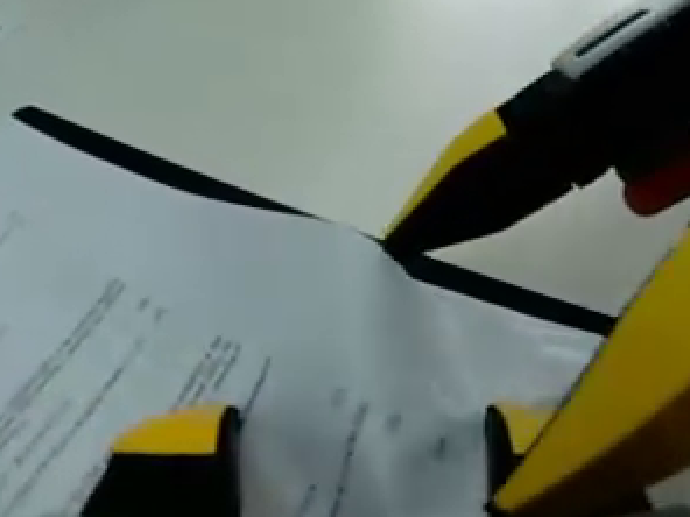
What depth does the camera see the surface at column 22, row 455 at?
11.5cm
From this vantage point, how far off is the surface at column 318, row 294?
15.2cm
how far away is the surface at column 378, row 175 from the camera in this shot
19.8cm
Could you check which is nearer to the camera, the surface at column 26, row 427 or the surface at column 185, row 210?
The surface at column 26, row 427
Next, the distance between the surface at column 185, row 210 and the surface at column 22, row 455.
10.6cm
